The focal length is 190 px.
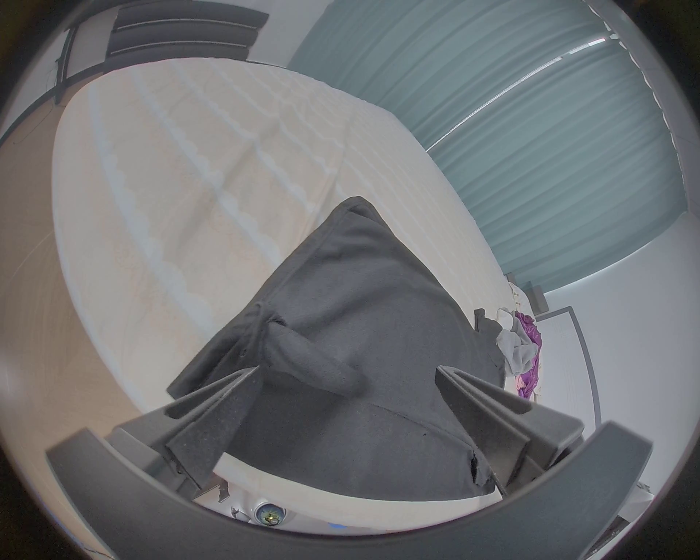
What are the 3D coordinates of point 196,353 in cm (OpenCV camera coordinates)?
(-10.0, 4.8, 9.8)

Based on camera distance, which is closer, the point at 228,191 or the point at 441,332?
the point at 228,191

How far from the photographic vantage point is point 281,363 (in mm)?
125

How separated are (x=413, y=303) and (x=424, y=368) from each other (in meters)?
0.089

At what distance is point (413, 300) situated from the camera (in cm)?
25.6

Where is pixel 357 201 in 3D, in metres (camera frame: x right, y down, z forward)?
(0.012, -0.115, 0.263)

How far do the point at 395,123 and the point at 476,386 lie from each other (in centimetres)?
118.9

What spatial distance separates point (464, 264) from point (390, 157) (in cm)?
37.8

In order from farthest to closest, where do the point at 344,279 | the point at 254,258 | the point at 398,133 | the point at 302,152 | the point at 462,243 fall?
the point at 398,133 → the point at 462,243 → the point at 302,152 → the point at 344,279 → the point at 254,258

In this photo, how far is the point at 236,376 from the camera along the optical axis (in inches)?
2.92

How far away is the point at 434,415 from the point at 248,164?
1.223ft

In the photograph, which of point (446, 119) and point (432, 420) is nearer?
point (432, 420)

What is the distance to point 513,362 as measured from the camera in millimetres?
452

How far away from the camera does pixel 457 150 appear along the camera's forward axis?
112.3 centimetres

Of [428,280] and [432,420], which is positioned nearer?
[432,420]

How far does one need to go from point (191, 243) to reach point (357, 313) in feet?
0.518

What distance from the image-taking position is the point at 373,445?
0.139m

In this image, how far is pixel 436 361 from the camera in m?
0.243

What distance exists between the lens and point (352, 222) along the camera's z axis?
0.771 ft

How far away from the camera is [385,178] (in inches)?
14.82

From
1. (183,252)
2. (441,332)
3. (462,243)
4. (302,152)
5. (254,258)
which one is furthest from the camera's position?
(462,243)

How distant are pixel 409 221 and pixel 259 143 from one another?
296 millimetres

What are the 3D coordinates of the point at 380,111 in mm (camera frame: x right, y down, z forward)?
(157, -841, 740)
